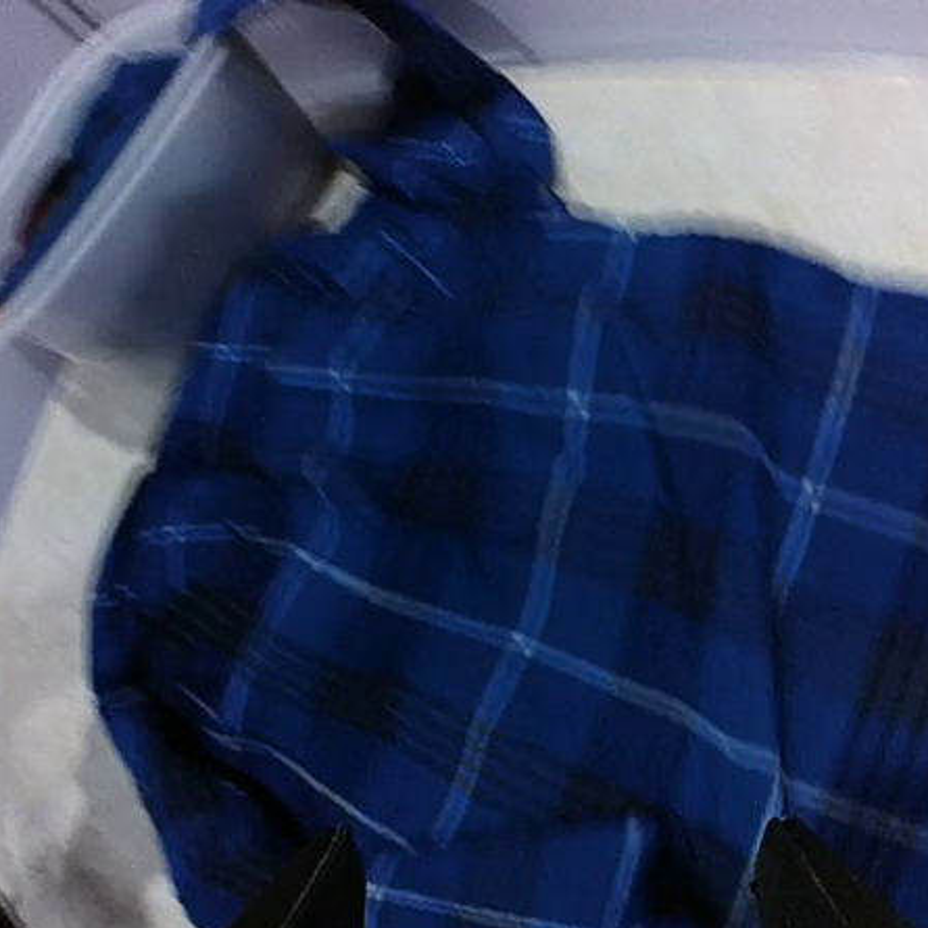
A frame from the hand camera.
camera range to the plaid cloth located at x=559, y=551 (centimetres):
29
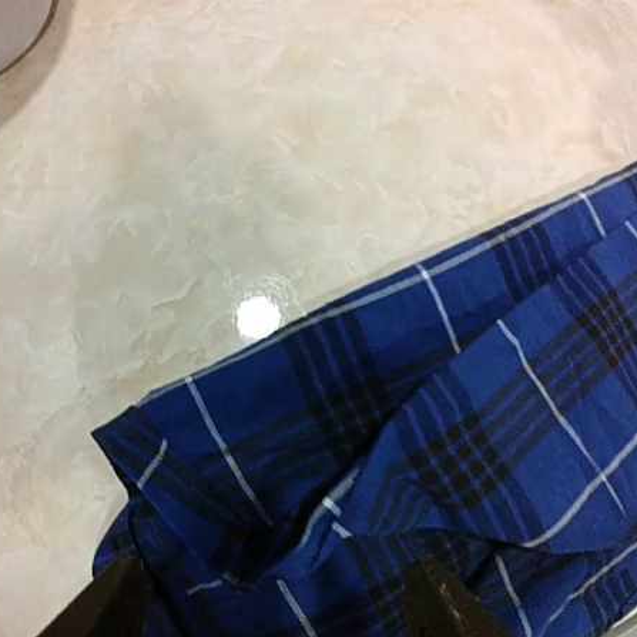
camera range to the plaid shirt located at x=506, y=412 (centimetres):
20
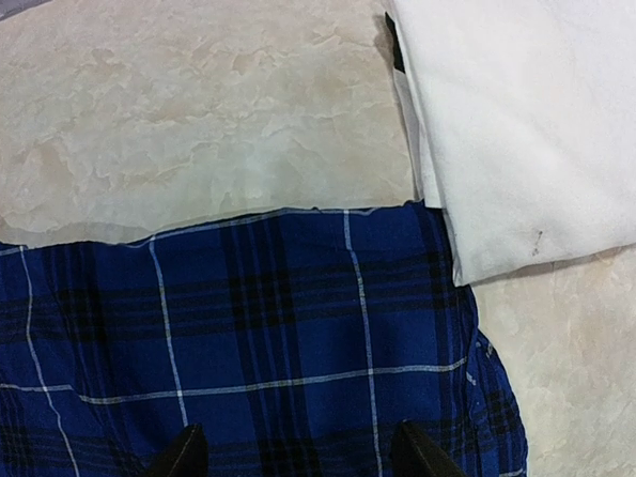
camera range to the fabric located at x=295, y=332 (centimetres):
22
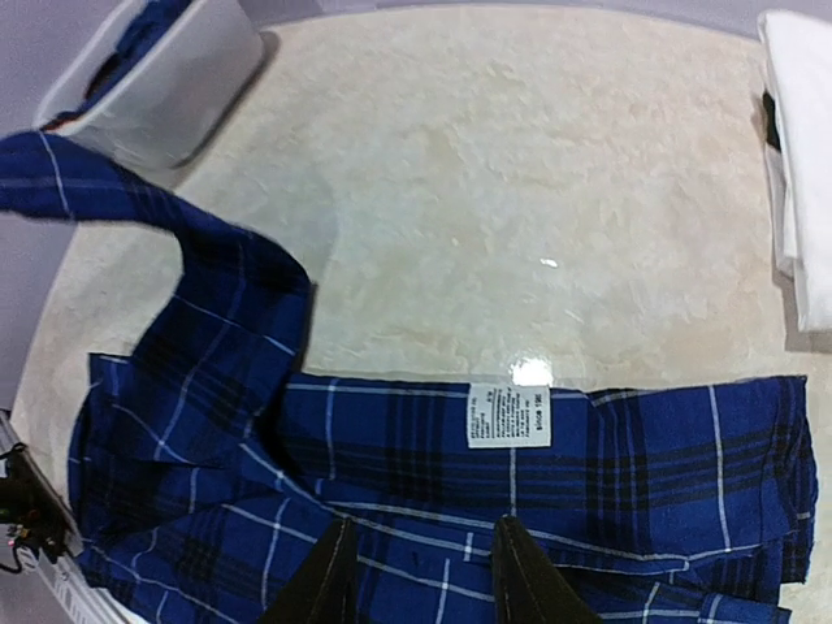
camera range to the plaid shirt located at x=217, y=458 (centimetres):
29
